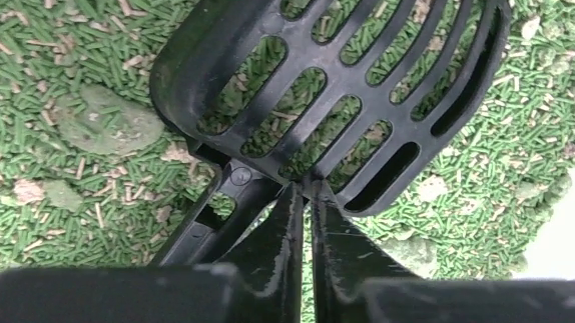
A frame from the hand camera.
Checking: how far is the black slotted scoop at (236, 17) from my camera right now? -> 4.4 in or so.
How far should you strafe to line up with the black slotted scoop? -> I'd say 0.7 in left.
